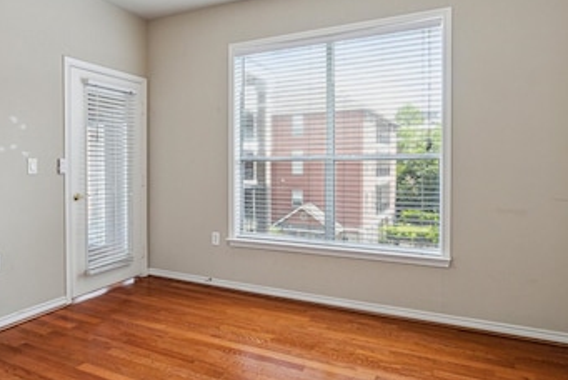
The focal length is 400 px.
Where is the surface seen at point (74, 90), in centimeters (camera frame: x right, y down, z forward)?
(-182, -86, 322)

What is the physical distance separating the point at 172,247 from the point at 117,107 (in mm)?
1529

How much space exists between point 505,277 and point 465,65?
1.51 metres

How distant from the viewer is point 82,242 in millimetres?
3397

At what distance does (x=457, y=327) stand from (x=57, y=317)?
3.02 metres

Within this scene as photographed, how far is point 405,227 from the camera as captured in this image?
3333 millimetres

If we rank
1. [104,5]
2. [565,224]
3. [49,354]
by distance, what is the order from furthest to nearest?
[104,5], [565,224], [49,354]

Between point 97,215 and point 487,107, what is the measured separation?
3298mm

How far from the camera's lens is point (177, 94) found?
3.98 m

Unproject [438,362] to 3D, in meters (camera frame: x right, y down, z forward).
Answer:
(0.90, 1.02, 2.60)

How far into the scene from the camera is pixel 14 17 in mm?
2716

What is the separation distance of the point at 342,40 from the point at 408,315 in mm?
2278

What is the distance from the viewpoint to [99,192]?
357cm

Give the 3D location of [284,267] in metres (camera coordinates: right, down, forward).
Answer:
(-0.04, 0.69, 3.69)

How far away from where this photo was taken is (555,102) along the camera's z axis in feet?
9.36

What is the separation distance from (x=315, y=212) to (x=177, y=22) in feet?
7.77

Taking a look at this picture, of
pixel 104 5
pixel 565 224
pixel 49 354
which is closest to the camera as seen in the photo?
pixel 49 354

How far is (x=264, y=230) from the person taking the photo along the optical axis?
385cm

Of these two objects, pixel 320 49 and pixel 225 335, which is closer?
pixel 225 335

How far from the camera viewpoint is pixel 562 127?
9.34 feet

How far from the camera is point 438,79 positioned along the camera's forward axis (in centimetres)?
316

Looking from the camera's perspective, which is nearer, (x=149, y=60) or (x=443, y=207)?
(x=443, y=207)

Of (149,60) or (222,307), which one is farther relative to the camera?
(149,60)
